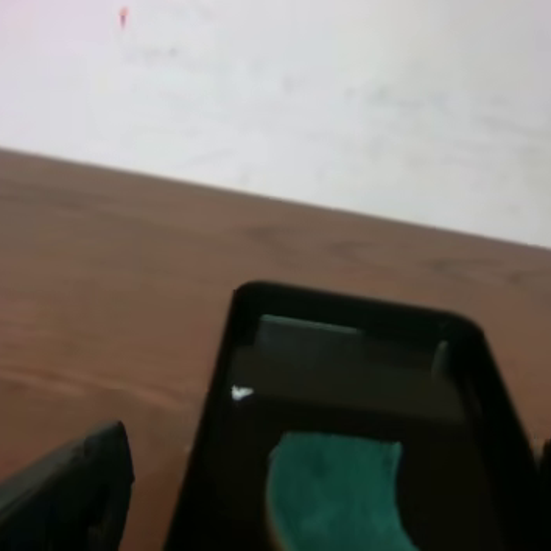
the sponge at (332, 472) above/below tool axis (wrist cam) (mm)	down by 146
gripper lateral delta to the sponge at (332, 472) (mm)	left by 4
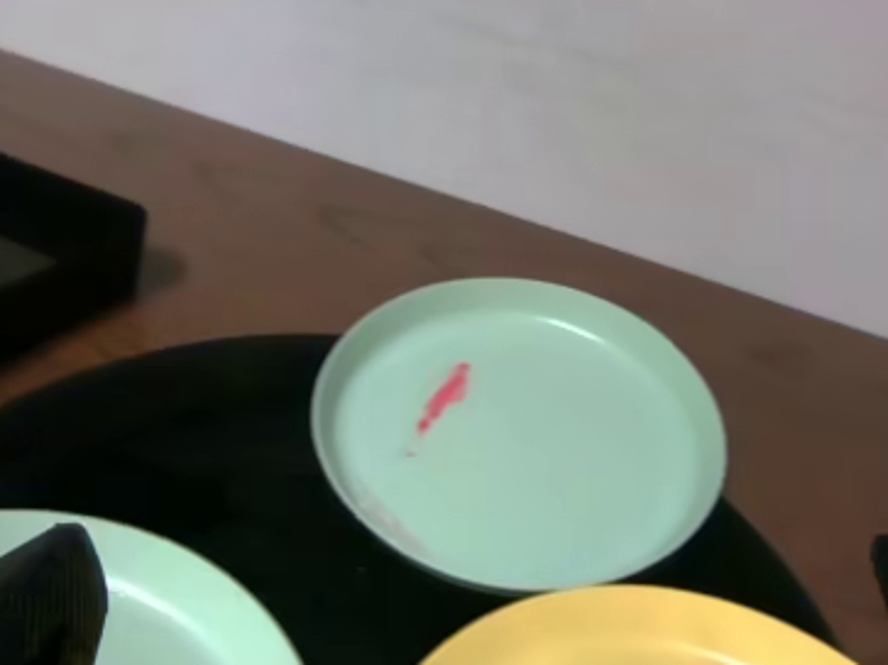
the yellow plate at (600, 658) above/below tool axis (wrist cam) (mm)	down by 162
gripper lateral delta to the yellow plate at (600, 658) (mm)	right by 45
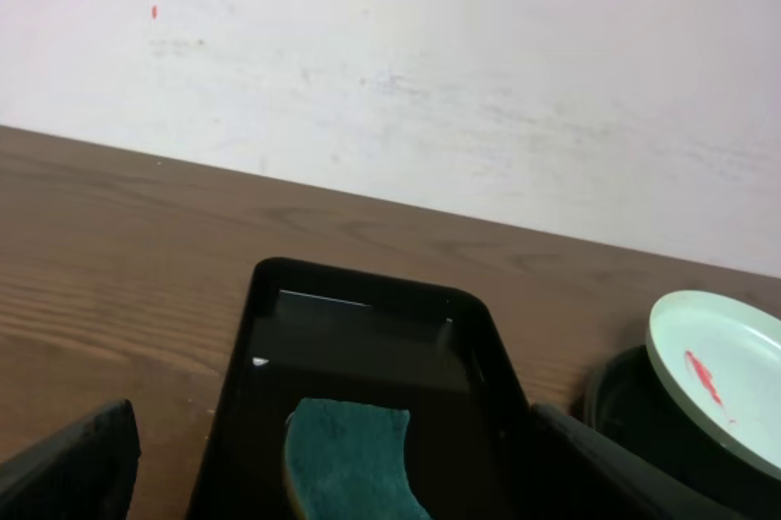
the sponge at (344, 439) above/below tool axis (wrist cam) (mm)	down by 129
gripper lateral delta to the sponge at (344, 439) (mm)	right by 8
